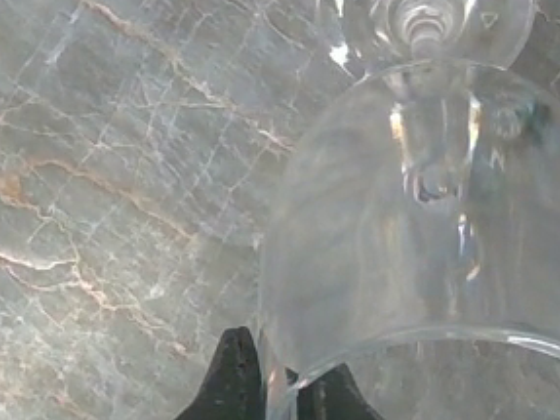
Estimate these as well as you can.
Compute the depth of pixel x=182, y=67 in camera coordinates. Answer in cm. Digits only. 29.6
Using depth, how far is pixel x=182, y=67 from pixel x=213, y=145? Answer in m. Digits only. 0.029
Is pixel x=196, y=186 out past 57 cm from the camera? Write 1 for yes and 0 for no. 0
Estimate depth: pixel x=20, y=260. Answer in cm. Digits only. 31.1
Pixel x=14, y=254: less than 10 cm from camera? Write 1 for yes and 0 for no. 0
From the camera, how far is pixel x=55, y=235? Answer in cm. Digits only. 30.9
